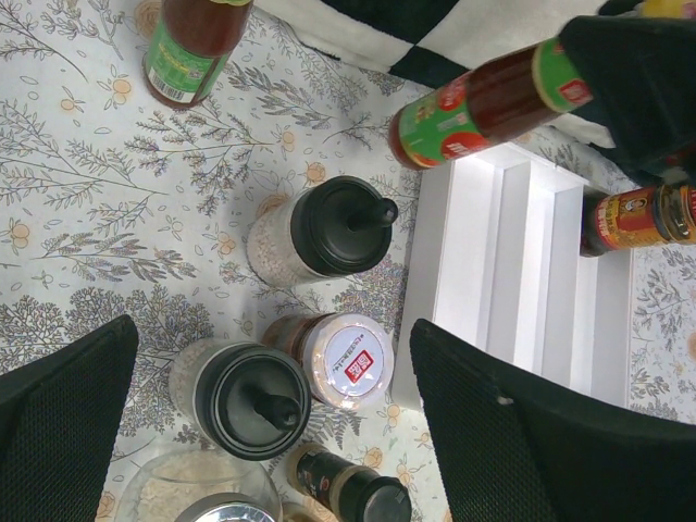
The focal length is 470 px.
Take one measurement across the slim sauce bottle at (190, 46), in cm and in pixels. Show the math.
Real span ≈ 5.0 cm
Opposite edges: (153, 35), (228, 59)
Span in the image = √((228 - 153)² + (59 - 35)²) = 79 px
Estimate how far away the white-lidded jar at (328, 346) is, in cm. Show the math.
Real span ≈ 5.5 cm
Opposite edges: (328, 314), (328, 405)
Span in the image = 405 - 314 = 91 px
Distance = focal length · real span / span in the image = 470 · 5.5 / 91 = 28.4 cm
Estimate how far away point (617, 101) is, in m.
0.224
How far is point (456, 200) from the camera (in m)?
0.470
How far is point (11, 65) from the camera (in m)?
0.323
